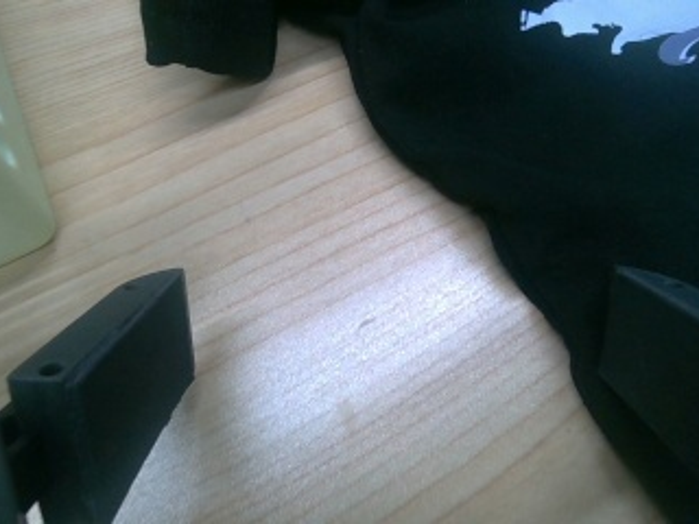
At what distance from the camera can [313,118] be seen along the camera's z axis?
0.445 ft

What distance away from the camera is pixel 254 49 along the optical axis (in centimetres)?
13.3

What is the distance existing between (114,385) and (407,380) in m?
0.060

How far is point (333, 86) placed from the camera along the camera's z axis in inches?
5.56

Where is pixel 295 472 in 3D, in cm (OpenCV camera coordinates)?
(-1.1, 4.3, 9.5)

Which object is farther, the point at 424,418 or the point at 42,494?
the point at 424,418

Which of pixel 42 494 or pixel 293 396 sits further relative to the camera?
pixel 293 396

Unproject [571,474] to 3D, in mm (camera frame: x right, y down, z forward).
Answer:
(45, 43, 95)

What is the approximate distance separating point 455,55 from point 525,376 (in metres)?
0.080

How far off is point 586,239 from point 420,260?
3.7cm

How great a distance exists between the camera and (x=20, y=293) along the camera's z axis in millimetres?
113

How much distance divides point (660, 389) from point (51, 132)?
0.159m

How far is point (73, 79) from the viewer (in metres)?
0.143

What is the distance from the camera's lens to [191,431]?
99mm

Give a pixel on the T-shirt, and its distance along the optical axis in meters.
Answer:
[560, 140], 0.110 meters

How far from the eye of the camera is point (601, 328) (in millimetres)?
91

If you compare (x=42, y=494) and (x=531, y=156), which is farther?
(x=531, y=156)

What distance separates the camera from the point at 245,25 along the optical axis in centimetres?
12.8
